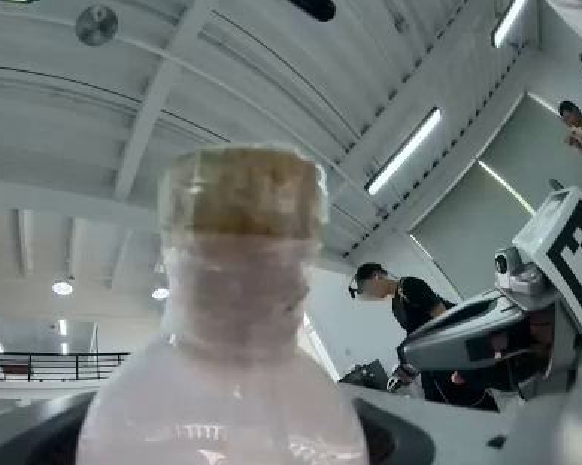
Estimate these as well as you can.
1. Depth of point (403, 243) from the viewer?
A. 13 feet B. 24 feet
A.
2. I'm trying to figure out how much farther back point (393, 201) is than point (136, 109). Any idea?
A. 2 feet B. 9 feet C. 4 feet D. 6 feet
B.
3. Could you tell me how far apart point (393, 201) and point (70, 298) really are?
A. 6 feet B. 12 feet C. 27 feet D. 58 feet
C.
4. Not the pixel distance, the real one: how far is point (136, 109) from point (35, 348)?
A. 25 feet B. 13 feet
A.
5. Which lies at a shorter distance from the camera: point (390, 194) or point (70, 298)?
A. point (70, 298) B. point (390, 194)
B.
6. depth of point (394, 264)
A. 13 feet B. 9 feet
A.
